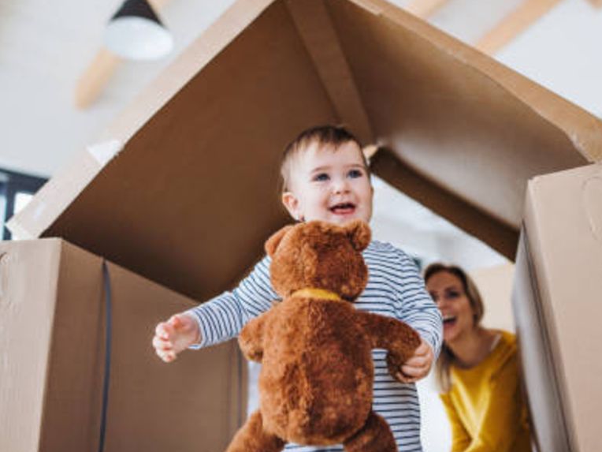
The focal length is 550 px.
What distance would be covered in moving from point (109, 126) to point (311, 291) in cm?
42

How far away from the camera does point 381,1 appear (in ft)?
2.26

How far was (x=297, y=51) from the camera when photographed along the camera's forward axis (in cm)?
90

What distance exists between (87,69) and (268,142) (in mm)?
2164

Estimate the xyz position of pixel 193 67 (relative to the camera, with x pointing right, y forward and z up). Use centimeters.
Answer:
(-13, 70, 20)

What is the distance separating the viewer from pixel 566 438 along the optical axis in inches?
20.6

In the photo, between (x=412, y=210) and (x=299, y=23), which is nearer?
(x=299, y=23)

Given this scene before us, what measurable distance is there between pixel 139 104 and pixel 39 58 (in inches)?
94.1

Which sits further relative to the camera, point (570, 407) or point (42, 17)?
point (42, 17)

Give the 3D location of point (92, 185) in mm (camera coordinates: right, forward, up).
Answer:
(-260, 717, 51)

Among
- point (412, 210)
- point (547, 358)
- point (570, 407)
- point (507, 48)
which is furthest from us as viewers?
point (412, 210)

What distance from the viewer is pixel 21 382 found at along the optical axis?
0.60m

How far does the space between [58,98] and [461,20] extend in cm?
215

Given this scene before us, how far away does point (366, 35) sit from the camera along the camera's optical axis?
30.7 inches

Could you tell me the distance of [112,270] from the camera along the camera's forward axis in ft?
2.49

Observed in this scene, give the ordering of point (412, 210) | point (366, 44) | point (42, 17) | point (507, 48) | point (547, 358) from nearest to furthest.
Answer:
point (547, 358) → point (366, 44) → point (42, 17) → point (507, 48) → point (412, 210)

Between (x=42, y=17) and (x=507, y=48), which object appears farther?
(x=507, y=48)

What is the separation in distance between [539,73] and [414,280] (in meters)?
2.58

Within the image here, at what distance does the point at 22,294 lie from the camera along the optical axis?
0.62 metres

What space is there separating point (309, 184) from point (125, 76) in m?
2.51

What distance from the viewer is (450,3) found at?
286 cm

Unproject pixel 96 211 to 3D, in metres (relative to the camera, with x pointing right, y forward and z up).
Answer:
(-0.27, 0.77, 0.02)

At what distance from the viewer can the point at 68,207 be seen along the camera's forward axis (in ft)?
2.31
